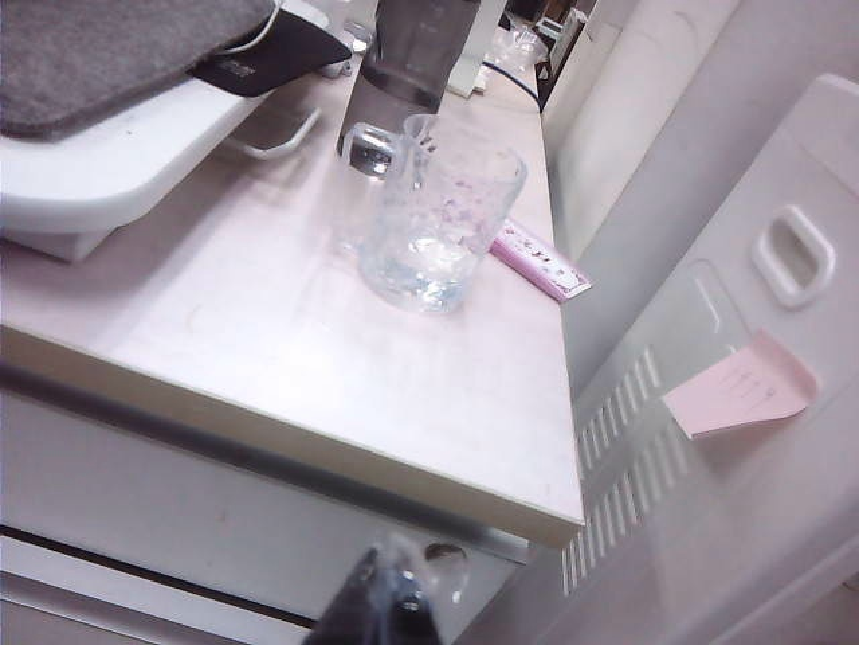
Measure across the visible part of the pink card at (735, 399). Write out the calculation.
Real size ≈ 7.4 cm
Opposite edges: (686, 434), (796, 359)
Size in the image = sqrt((796 - 686)^2 + (434 - 359)^2) = 133 px
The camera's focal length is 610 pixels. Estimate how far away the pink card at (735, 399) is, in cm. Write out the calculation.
Depth = focal length * real size / size in the image = 610 * 7.4 / 133 = 33.9 cm
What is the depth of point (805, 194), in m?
0.389
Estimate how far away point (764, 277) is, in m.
0.400
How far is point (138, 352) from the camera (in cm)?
28.8
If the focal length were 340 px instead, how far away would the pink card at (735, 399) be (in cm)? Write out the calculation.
Depth = focal length * real size / size in the image = 340 * 7.4 / 133 = 18.9 cm
